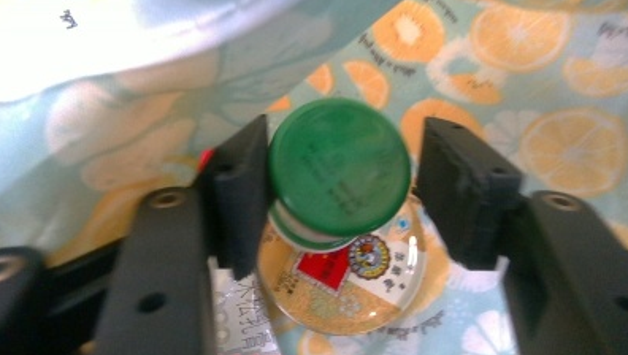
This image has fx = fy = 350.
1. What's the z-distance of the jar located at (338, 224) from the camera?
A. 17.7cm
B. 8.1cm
B
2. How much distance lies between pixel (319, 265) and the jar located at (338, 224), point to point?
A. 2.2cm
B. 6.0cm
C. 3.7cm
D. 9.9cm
B
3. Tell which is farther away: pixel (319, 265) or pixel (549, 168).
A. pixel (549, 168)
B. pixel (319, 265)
A
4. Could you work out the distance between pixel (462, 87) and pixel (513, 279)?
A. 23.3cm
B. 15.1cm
B
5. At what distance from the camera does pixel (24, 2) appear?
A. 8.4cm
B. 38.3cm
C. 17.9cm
C
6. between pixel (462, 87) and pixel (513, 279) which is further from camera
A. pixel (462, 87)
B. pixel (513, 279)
A
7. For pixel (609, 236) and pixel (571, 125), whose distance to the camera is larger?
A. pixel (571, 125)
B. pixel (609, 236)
A
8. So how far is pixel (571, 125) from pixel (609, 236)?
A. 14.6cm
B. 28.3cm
A
